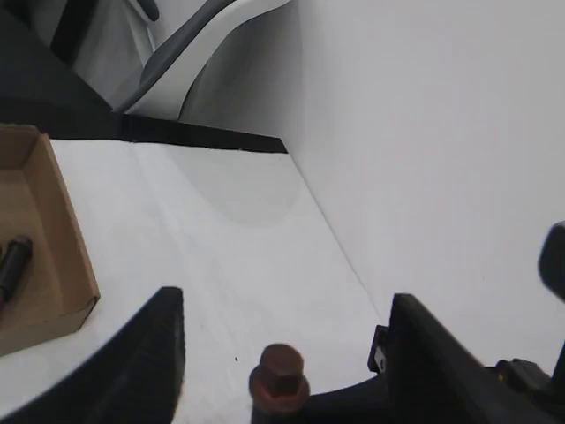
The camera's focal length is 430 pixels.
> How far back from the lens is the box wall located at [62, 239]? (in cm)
Roughly 33.4 cm.
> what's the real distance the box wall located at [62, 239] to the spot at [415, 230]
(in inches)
Roughly 15.8 in.
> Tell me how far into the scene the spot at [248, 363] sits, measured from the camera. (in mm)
Roughly 389 mm.
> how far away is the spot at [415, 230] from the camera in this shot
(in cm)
Roughly 55.4 cm.
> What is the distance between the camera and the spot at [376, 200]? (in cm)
Roughly 58.5 cm.
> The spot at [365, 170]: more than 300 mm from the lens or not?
Yes.
